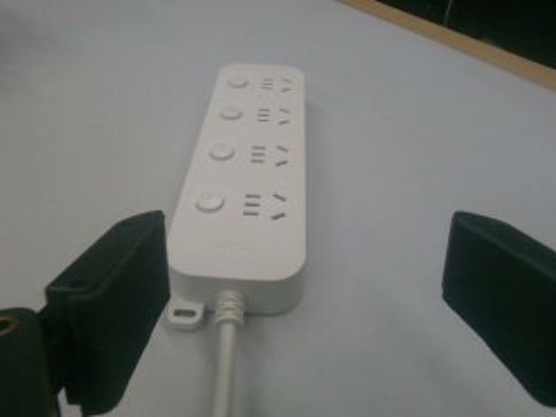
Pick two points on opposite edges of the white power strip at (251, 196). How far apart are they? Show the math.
Real span ≈ 6.6 cm
Edge pixels: (182, 195), (305, 198)
Apparent span = √((305 - 182)² + (198 - 195)²) = 123 px
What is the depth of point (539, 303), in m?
0.071
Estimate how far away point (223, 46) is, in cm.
40.4
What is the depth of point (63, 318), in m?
0.064
